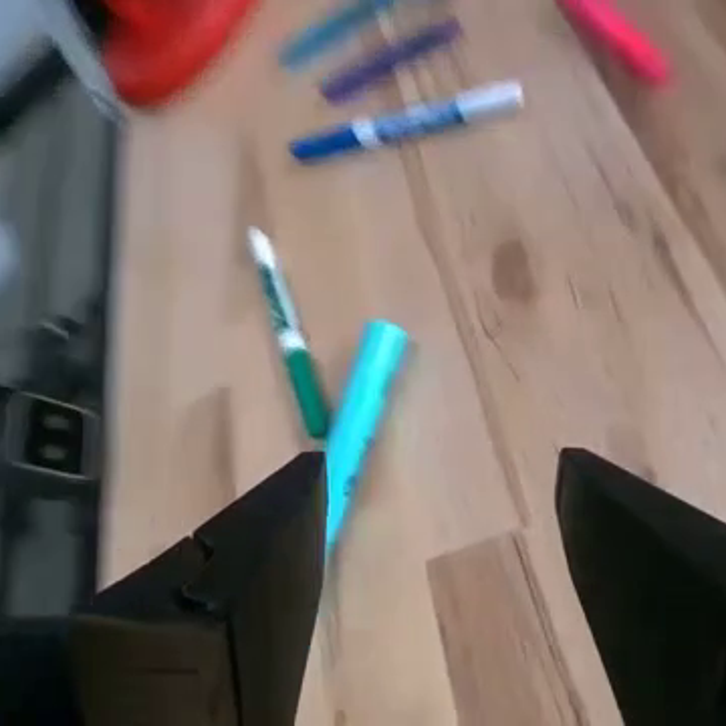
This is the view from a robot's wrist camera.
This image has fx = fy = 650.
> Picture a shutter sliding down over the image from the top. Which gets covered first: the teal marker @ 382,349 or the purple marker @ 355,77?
the purple marker
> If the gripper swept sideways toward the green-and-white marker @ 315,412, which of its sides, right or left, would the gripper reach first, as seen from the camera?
right
